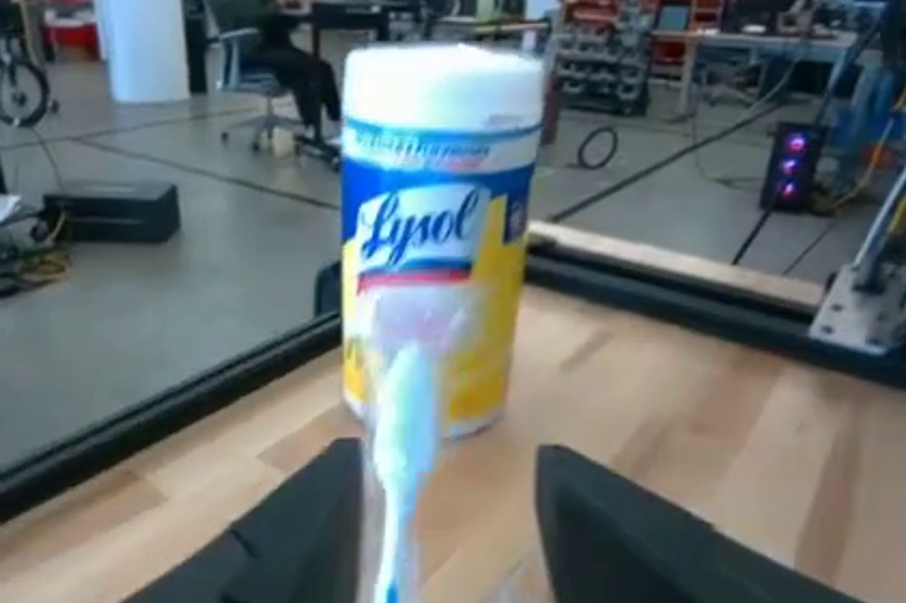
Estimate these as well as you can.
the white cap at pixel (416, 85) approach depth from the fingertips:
26cm
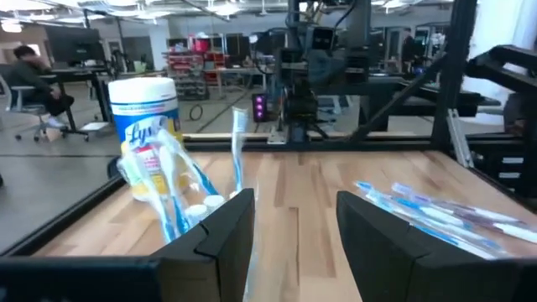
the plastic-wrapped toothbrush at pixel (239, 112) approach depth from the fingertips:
29cm
